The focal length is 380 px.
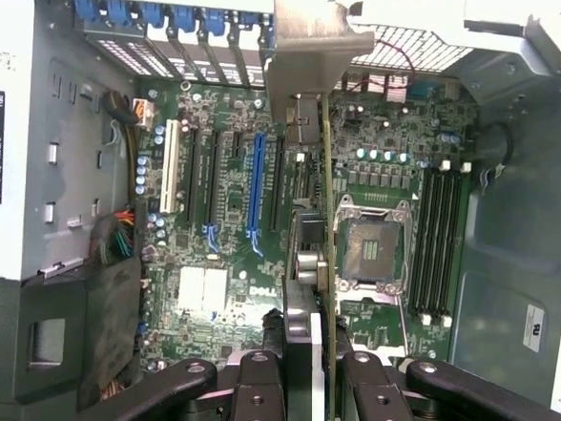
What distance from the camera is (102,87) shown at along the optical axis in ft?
0.970

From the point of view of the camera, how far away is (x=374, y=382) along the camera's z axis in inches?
3.59

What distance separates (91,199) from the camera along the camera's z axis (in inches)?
11.59

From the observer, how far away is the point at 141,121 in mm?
335

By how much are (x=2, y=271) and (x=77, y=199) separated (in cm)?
7.4

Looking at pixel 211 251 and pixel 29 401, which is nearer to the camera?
pixel 29 401

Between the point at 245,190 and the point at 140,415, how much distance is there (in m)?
0.287

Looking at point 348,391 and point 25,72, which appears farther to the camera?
point 25,72

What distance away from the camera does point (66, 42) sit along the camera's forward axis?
0.242 m

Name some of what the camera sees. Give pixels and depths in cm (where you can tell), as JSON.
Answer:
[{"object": "CPU socket", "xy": [371, 246], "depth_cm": 36.3}, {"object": "gpu", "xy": [326, 263]}]

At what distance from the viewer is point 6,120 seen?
21.3 centimetres

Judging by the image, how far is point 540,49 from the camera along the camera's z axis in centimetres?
22.0

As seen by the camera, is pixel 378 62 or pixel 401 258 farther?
pixel 401 258

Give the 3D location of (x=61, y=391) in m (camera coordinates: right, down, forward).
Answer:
(-0.142, 0.118, 0.243)

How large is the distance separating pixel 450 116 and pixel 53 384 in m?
0.388

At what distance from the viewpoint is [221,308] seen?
14.30 inches

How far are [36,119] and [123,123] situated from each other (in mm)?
113

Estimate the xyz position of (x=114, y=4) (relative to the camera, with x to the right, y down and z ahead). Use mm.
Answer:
(-103, -128, 232)
